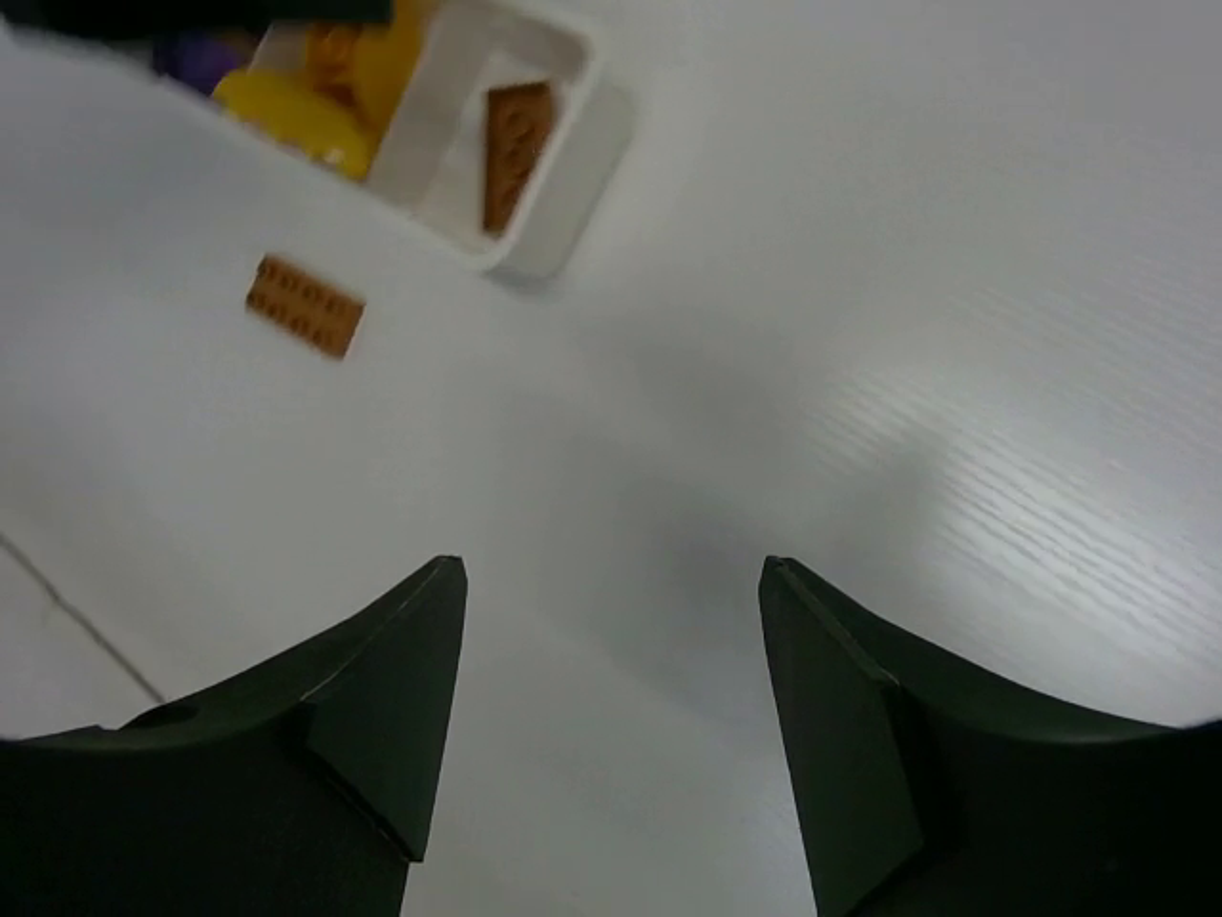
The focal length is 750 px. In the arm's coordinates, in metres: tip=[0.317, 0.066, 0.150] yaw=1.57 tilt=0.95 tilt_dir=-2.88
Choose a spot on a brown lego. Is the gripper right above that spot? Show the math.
Brown lego: at (308, 306)
Going straight down, the gripper lands at: (753, 538)
Gap right in the image ≈ -0.219 m
Gap up in the image ≈ 0.114 m
Image right, in the arm's axes = (cos(yaw), sin(yaw)) = (cos(1.57), sin(1.57)) = (0.001, 1.000)
Image up, in the arm's axes = (-sin(yaw), cos(yaw)) = (-1.000, 0.001)
Move = gap right × image right + gap up × image up = -0.219 × (0.001, 1.000) + 0.114 × (-1.000, 0.001) = (-0.114, -0.219) m
Target = tip + move = (0.317, 0.066) + (-0.114, -0.219) = (0.203, -0.153) m
Length of the move = √((-0.114)² + (-0.219)²) = 0.247 m
Lined up (within 0.02 m)? 0.247 ≥ 0.02, so no
